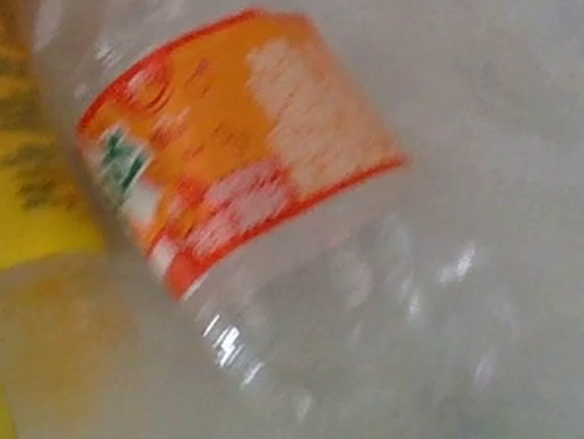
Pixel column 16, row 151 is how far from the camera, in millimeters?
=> About 151mm.
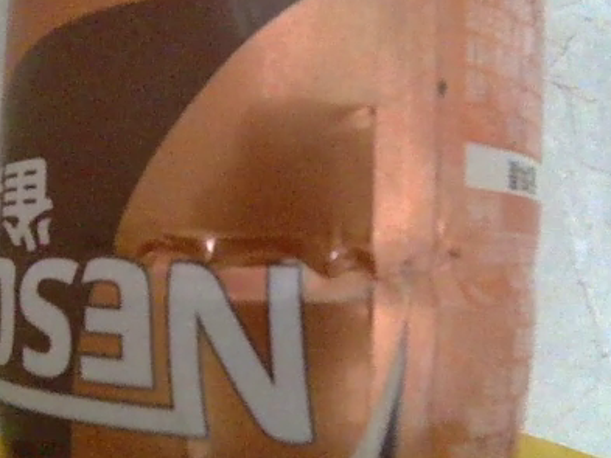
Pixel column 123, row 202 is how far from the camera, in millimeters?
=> About 55mm.
